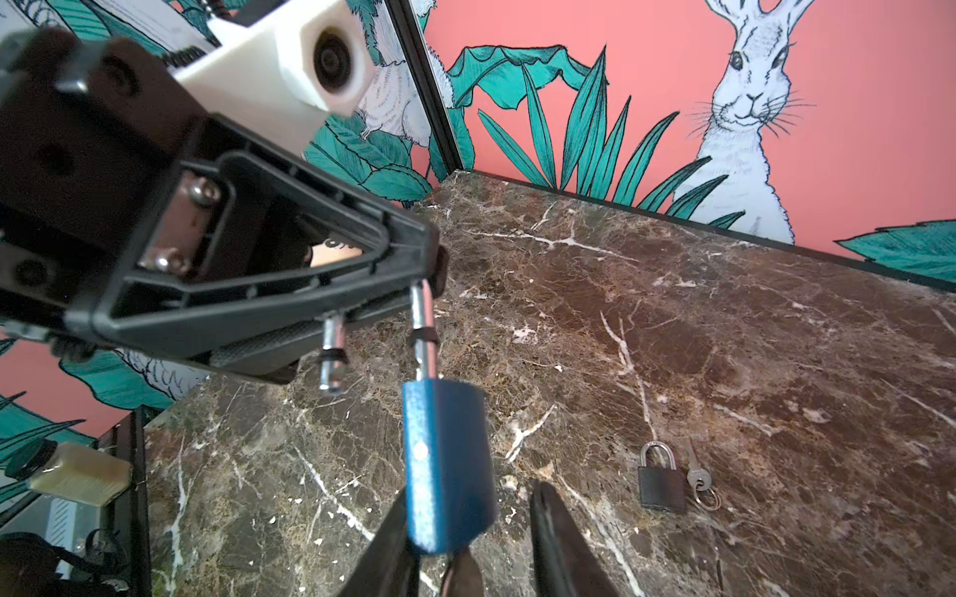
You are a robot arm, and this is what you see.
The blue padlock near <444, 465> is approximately 21 mm in width.
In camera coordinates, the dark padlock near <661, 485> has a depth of 266 mm.
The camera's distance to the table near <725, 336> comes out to 334 mm.
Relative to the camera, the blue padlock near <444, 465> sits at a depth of 74 mm.
